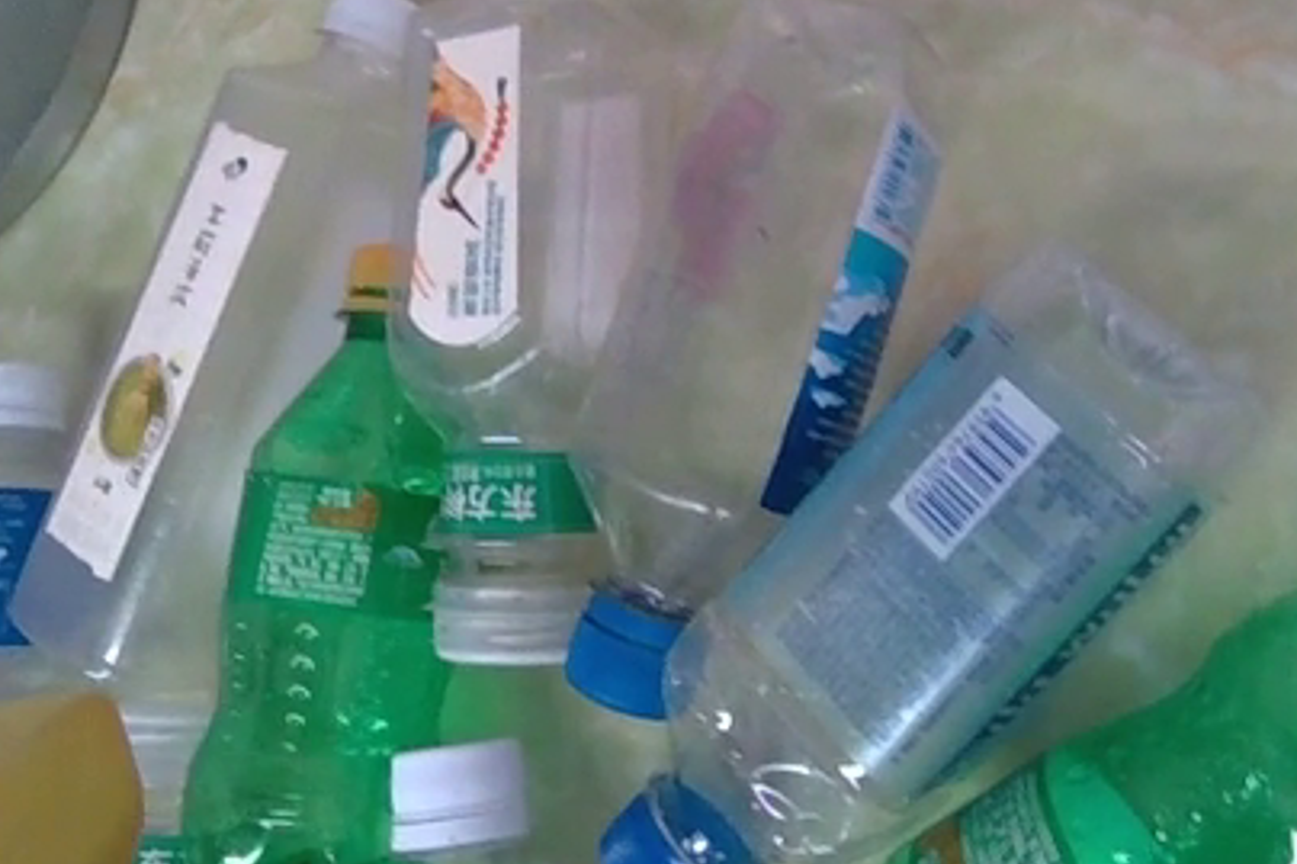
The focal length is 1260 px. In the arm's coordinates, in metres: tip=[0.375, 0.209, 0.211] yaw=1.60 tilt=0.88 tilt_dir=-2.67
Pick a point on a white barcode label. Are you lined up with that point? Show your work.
White barcode label: at (996, 441)
Where the gripper would land if it went straight down: (1158, 703)
Gap right in the picture ≈ -0.020 m
Gap up in the picture ≈ 0.047 m
Picture right, in the arm's axes = (cos(yaw), sin(yaw)) = (cos(1.60), sin(1.60)) = (-0.029, 1.000)
Picture up, in the arm's axes = (-sin(yaw), cos(yaw)) = (-1.000, -0.029)
Move = gap right × picture right + gap up × picture up = -0.020 × (-0.029, 1.000) + 0.047 × (-1.000, -0.029) = (-0.046, -0.021) m
Goal = tip + move = (0.375, 0.209) + (-0.046, -0.021) = (0.329, 0.188) m
Length of the move = √((-0.046)² + (-0.021)²) = 0.051 m
Lined up (within 0.02 m)? 0.051 ≥ 0.02, so no
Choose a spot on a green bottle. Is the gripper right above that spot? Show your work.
Green bottle: at (332, 669)
Where the gripper would land if it went straight down: (1158, 703)
Gap right in the picture ≈ -0.185 m
Gap up in the picture ≈ 0.010 m
Picture right, in the arm's axes = (cos(yaw), sin(yaw)) = (cos(1.60), sin(1.60)) = (-0.029, 1.000)
Picture up, in the arm's axes = (-sin(yaw), cos(yaw)) = (-1.000, -0.029)
Move = gap right × picture right + gap up × picture up = -0.185 × (-0.029, 1.000) + 0.010 × (-1.000, -0.029) = (-0.005, -0.185) m
Goal = tip + move = (0.375, 0.209) + (-0.005, -0.185) = (0.370, 0.024) m
Length of the move = √((-0.005)² + (-0.185)²) = 0.185 m
Lined up (within 0.02 m)? 0.185 ≥ 0.02, so no
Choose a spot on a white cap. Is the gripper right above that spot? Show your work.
White cap: at (460, 794)
Where the gripper would land if it went straight down: (1158, 703)
Gap right in the picture ≈ -0.153 m
Gap up in the picture ≈ -0.017 m
Picture right, in the arm's axes = (cos(yaw), sin(yaw)) = (cos(1.60), sin(1.60)) = (-0.029, 1.000)
Picture up, in the arm's axes = (-sin(yaw), cos(yaw)) = (-1.000, -0.029)
Move = gap right × picture right + gap up × picture up = -0.153 × (-0.029, 1.000) + (-0.017) × (-1.000, -0.029) = (0.021, -0.153) m
Goal = tip + move = (0.375, 0.209) + (0.021, -0.153) = (0.396, 0.056) m
Length of the move = √(0.021² + (-0.153)²) = 0.154 m
Lined up (within 0.02 m)? 0.154 ≥ 0.02, so no
